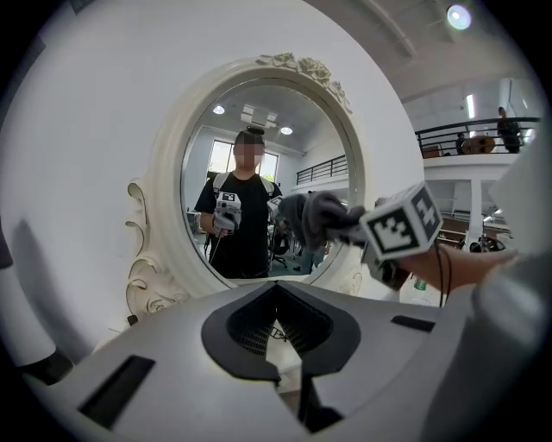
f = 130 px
Query: Estimate the true distance between the surface at (296, 217) and the surface at (281, 253). I need it in mm.
Result: 3088
Query: At what distance from the camera does the surface at (325, 230) appear in mm?
Result: 253
Query: camera to the surface at (296, 217) longer than camera to the surface at (328, 213)?
Result: Yes
Query: Looking at this photo, what's the depth of the surface at (281, 253) in mm?
Result: 3243
Query: How far away does the surface at (356, 202) sit from the point where this was shot in mm?
Result: 368
Query: Tell me if the surface at (246, 321) is nearer to the camera than 120 millimeters.
Result: Yes
Query: Not the pixel distance, the real one: how far is the surface at (246, 321) from the surface at (384, 280) in mm?
Result: 228
